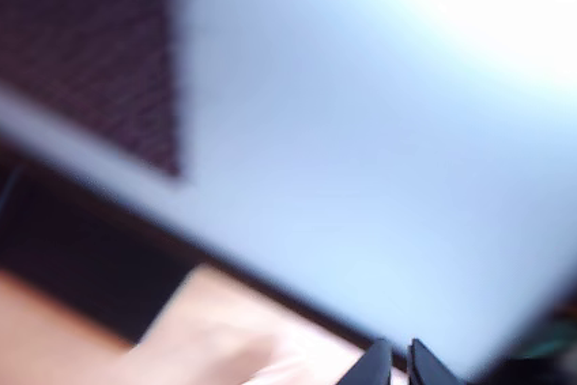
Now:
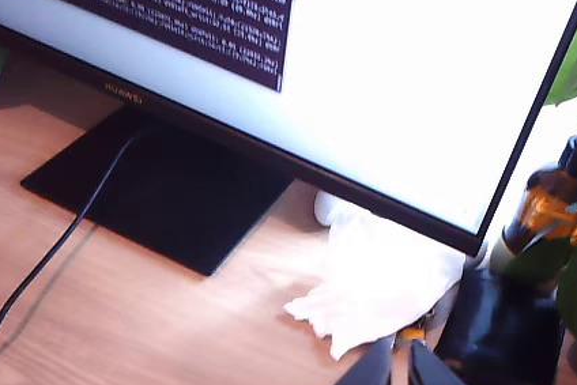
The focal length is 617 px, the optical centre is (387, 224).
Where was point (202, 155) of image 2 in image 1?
hidden
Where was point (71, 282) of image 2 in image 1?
out of view
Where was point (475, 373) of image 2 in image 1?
out of view
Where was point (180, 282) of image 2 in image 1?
[100, 353]
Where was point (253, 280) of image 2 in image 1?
[191, 348]
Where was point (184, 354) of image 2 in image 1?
out of view
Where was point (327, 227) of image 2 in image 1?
hidden
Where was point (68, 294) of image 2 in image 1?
out of view
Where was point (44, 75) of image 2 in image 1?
out of view
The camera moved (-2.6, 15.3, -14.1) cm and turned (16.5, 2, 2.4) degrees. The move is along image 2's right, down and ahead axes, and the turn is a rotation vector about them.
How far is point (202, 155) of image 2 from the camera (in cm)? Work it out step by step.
Match in image 1: hidden, so can't triangulate
Estimated depth ≈ 58.2 cm
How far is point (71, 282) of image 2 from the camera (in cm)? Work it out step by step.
Match in image 1: out of view, so can't triangulate
Estimated depth ≈ 47.1 cm
